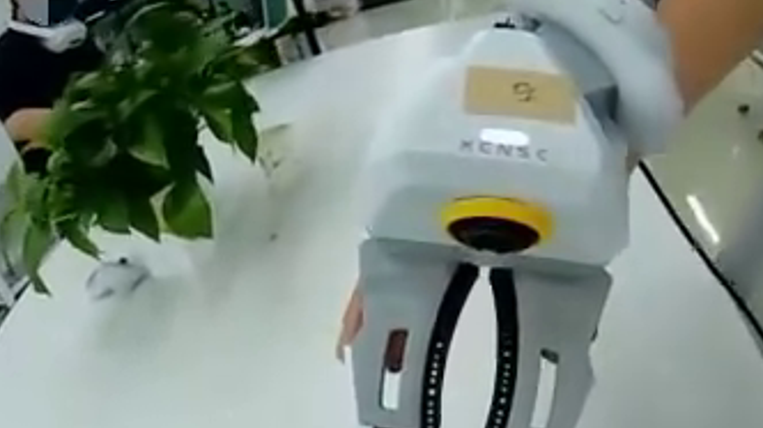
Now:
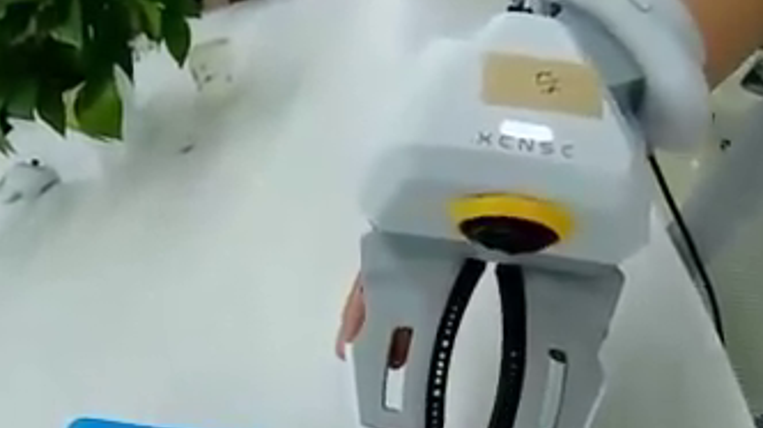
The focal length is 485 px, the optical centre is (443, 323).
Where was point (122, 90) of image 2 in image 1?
[208, 195]
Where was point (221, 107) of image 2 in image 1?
[293, 190]
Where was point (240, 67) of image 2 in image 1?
[301, 148]
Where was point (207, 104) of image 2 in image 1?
[280, 190]
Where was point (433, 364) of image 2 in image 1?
moved
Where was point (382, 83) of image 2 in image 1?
hidden
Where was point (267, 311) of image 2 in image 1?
hidden
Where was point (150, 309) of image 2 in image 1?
[279, 397]
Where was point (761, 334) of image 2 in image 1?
out of view
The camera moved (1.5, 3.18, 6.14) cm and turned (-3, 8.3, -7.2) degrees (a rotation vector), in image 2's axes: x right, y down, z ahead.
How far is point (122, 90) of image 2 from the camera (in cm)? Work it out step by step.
Match in image 1: (208, 195)
Lens distortion: too large to triangulate
Estimated depth ~ 37.2 cm
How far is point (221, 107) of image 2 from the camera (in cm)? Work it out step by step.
Match in image 1: (293, 190)
Lens distortion: too large to triangulate
Estimated depth ~ 57.3 cm
